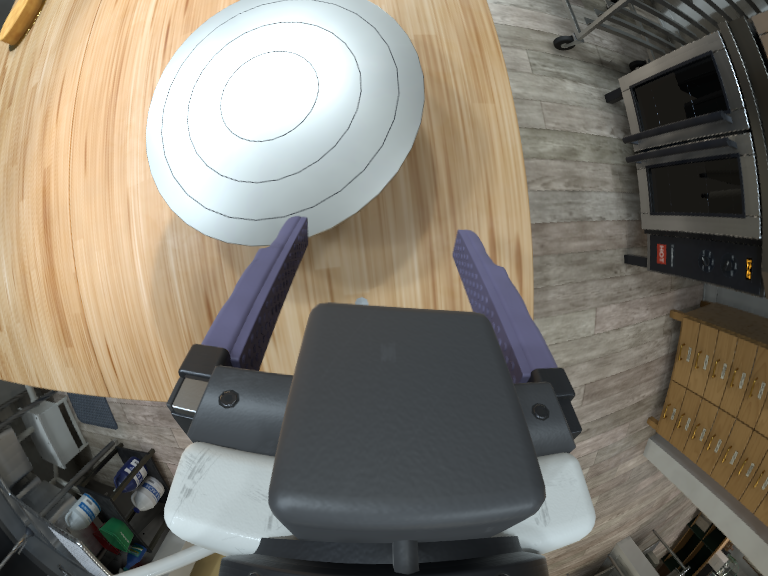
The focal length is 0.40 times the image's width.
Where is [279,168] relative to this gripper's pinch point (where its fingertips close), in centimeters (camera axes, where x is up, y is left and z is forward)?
(8.0, 9.4, 9.1)

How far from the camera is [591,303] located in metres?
1.376

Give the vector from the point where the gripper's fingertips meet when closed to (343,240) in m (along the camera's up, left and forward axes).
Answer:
(0.031, 0.050, 0.220)

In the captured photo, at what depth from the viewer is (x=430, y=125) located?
14.29 inches

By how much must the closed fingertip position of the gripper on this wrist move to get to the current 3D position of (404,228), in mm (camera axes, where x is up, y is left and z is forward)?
(47, -27, 220)

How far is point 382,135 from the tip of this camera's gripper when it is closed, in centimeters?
14.1

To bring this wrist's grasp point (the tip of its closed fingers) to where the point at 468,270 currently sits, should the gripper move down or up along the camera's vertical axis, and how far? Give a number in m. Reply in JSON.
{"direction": "down", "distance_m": 0.020}

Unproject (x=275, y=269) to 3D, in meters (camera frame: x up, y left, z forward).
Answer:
(0.007, 0.042, 0.115)

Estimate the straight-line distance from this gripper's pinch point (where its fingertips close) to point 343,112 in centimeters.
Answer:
16.0

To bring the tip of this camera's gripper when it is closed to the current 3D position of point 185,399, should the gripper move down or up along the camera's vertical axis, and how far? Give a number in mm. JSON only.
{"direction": "down", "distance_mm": 55}

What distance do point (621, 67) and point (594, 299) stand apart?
143.6 cm

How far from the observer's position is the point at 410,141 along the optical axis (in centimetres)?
25.8

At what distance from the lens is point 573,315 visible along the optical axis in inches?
54.42

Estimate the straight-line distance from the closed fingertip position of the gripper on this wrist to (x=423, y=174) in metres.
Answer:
0.244

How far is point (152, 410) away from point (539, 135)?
8.405 feet

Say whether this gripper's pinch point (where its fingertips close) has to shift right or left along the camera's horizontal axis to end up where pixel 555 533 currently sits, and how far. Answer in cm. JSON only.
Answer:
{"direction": "right", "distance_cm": 3.1}

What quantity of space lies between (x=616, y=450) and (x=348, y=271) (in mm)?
2447

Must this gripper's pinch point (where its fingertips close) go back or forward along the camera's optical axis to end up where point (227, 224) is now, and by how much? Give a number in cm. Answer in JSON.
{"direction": "forward", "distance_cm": 9.7}

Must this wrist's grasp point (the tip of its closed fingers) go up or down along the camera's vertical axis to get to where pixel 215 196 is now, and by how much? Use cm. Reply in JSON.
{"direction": "up", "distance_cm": 5.9}

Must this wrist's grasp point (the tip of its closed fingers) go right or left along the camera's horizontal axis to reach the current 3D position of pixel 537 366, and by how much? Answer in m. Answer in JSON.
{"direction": "right", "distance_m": 0.047}
